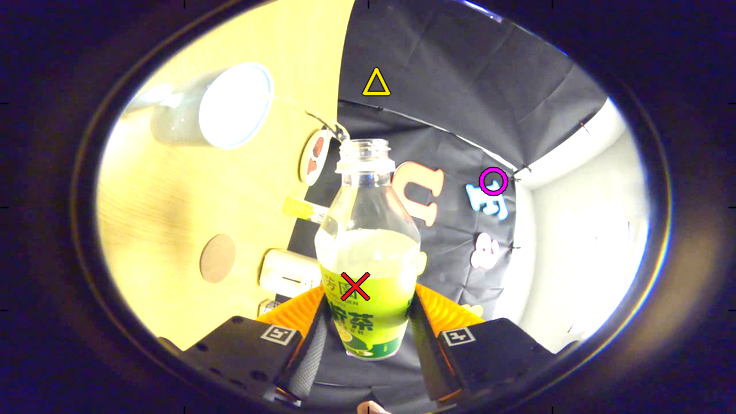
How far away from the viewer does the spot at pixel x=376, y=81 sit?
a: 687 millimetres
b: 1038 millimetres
a: 687 millimetres
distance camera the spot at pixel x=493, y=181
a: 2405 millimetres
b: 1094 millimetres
b: 1094 millimetres
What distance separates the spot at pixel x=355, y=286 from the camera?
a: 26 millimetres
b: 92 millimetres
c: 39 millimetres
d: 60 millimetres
b: 92 millimetres
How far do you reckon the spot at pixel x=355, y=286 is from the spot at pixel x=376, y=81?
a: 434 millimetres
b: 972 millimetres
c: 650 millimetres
b: 972 millimetres
